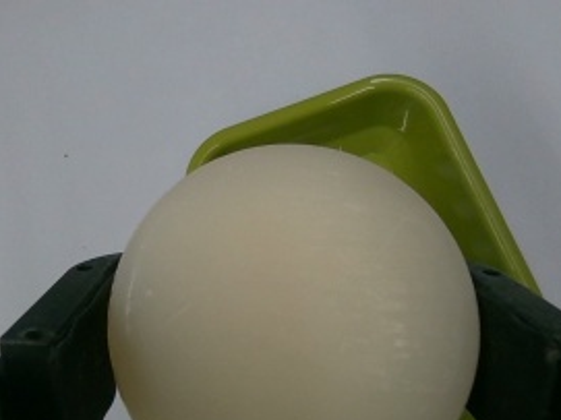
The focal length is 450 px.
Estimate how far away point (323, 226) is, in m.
0.073
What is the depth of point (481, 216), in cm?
14.0
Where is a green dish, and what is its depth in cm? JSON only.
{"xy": [379, 118], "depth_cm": 16.3}
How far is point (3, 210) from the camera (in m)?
0.208
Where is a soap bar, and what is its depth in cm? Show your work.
Position in the image: (294, 325)
Endpoints: (110, 320), (477, 320)
Span in the image = 477 - 110 = 367 px
True span ≈ 6.3 cm
Depth = focal length · true span / span in the image = 450 · 6.3 / 367 = 7.7 cm
